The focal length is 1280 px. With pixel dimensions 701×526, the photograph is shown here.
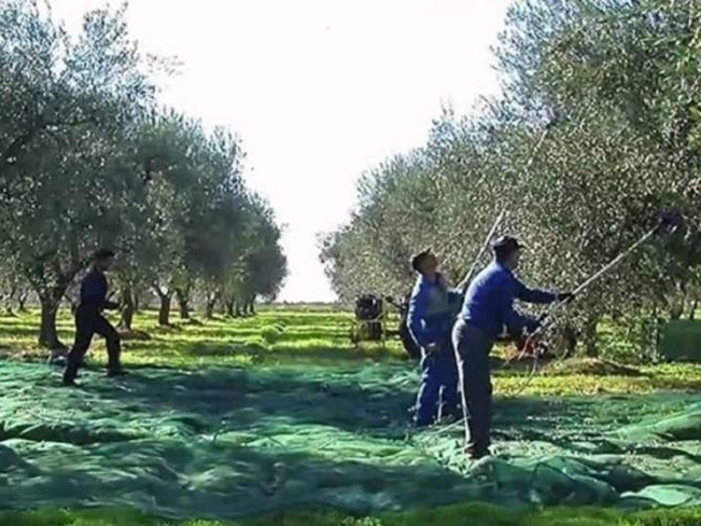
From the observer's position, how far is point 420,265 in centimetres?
1512

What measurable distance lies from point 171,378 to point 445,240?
506 inches

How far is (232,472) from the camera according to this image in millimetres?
11403

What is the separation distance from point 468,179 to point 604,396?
36.0 ft

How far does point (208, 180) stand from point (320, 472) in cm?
3154

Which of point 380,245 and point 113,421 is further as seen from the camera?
point 380,245

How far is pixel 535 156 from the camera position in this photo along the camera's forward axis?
18.2m

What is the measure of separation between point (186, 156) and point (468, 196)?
1541cm

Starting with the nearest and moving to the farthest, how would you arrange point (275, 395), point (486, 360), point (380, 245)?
point (486, 360), point (275, 395), point (380, 245)

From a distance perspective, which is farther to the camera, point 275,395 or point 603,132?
point 275,395

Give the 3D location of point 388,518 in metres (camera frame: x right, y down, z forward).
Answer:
(0.28, 1.90, 9.52)

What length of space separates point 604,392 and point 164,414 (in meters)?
8.20

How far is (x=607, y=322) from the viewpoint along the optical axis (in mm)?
23413

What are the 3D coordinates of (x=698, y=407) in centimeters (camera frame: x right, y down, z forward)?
(427, 178, 1585)

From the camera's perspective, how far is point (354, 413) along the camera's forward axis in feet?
57.1

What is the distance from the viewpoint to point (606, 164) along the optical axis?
16.8 meters

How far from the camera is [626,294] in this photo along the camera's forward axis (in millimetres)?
18130

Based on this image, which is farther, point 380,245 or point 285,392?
point 380,245

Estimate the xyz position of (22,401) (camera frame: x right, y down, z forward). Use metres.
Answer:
(-4.48, 1.89, 17.43)

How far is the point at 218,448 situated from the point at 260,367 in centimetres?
1515

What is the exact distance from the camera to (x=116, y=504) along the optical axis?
9934 millimetres

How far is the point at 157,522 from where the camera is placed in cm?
924

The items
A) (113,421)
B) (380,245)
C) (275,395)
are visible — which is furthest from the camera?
(380,245)
